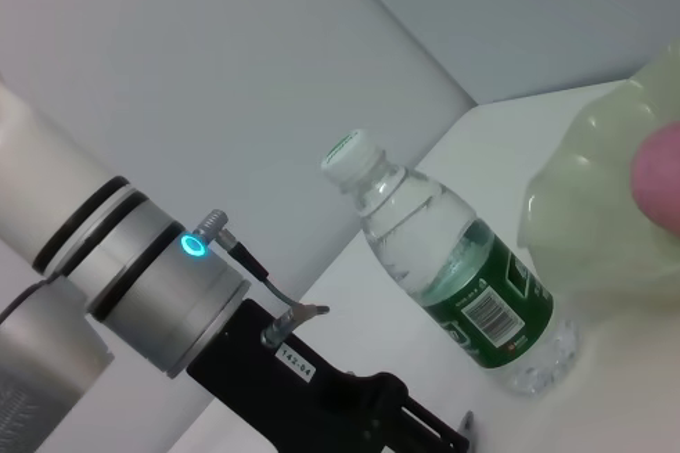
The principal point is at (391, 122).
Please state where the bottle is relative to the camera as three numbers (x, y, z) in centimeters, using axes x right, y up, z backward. (2.6, -6.9, -45.0)
